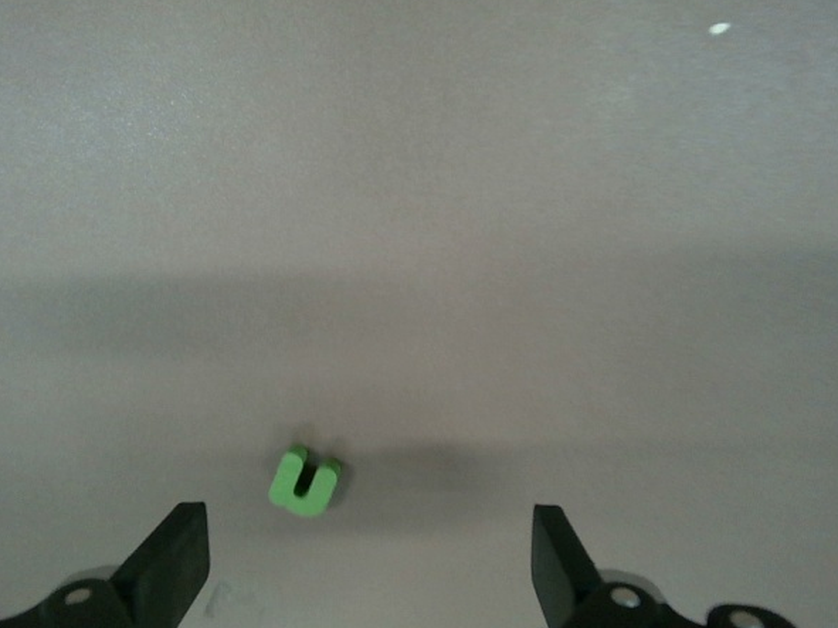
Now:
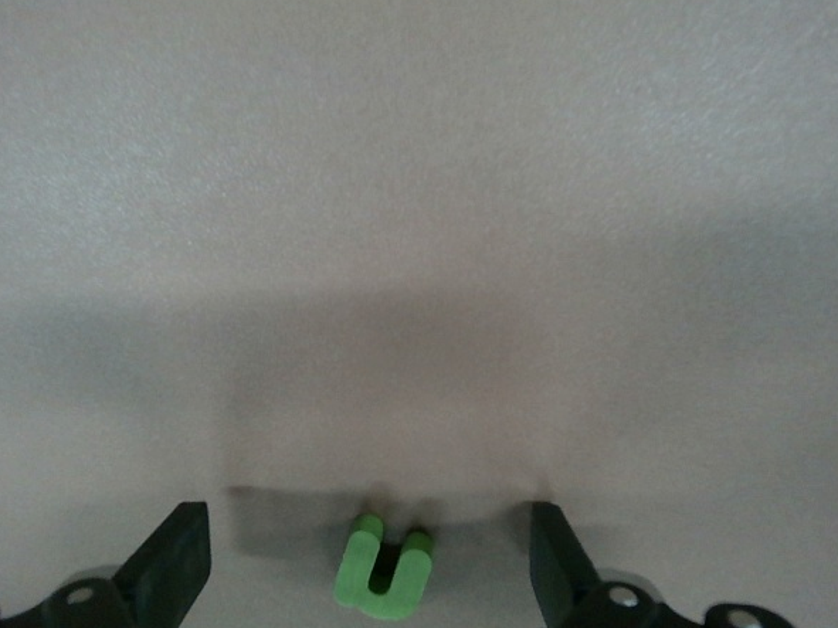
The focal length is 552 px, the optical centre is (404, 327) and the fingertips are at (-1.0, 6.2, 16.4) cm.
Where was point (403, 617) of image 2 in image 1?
[316, 514]
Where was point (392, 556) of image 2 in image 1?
[310, 471]
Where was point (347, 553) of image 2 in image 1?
[280, 468]
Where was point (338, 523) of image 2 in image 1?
[275, 448]
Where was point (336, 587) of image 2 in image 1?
[271, 492]
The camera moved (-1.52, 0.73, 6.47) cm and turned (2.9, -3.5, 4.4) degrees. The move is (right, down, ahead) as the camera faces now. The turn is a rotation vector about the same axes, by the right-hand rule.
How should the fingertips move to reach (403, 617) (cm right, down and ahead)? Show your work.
Match in image 1: (316, 514)
Lens distortion: small
Without the rotation = (316, 514) rotated by (-2.9, 3.5, -4.4) degrees = (365, 549)
Parallax in y = 549 - 617 = -68 px
Pixels from centre = 549 - 327 = 222 px
Depth = (focal length × move down - pixels from centre × move ahead) / parallax = (552 × 0.73 - 222 × 6.47) / (-68) = (402.96 - 1436.34) / (-68) = -1033.38 / (-68) = 15.2 cm
Right of the camera = (x - centre x) × depth / focal length = (403 - 404) × 15.2 / 552 = 0.0 cm
Down from the camera = (y - centre y) × depth / focal length = (617 - 327) × 15.2 / 552 = 8.0 cm
From the fingertips = (right, down, depth) - fingertips = (0.0, 8.0, 15.2) - (-1.0, 6.2, 16.4) = (1.0, 1.8, -1.2) cm
Between the fingers? maybe
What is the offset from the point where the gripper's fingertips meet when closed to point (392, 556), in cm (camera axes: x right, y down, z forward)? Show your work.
Match in image 1: (310, 471)
Lens distortion: small
Without the rotation = (310, 471) rotated by (-2.9, 3.5, -4.4) degrees = (356, 506)
Parallax in y = 506 - 556 = -50 px
Pixels from centre = 506 - 327 = 179 px
Depth = (focal length × move down - pixels from centre × move ahead) / parallax = (552 × 0.73 - 179 × 6.47) / (-50) = (402.96 - 1158.13) / (-50) = -755.17 / (-50) = 15.1 cm
Right of the camera = (x - centre x) × depth / focal length = (392 - 404) × 15.1 / 552 = -0.3 cm
Down from the camera = (y - centre y) × depth / focal length = (556 - 327) × 15.1 / 552 = 6.3 cm
From the fingertips = (right, down, depth) - fingertips = (-0.3, 6.3, 15.1) - (-1.0, 6.2, 16.4) = (0.7, 0.1, -1.3) cm
Between the fingers? yes
